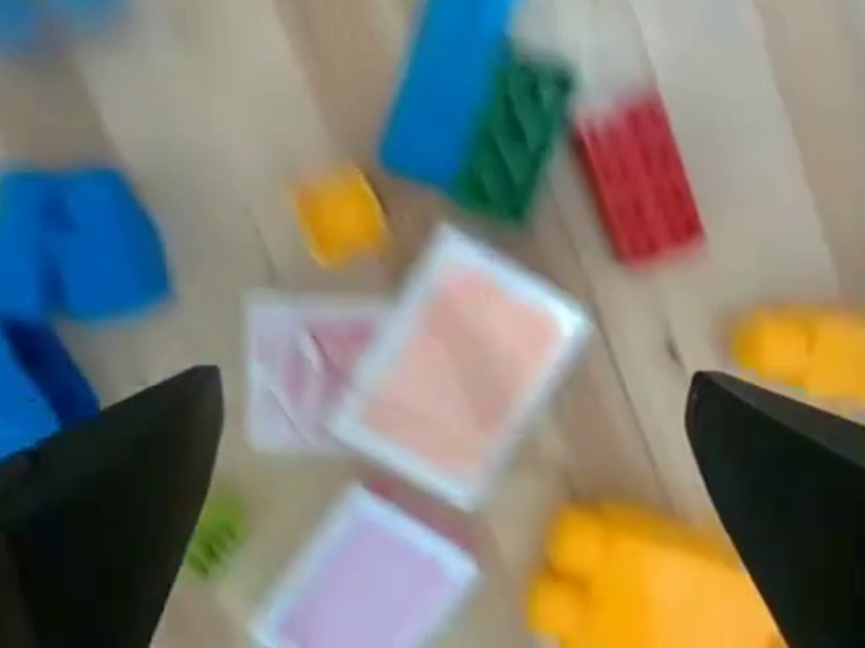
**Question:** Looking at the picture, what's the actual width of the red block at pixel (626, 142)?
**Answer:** 0.033 metres

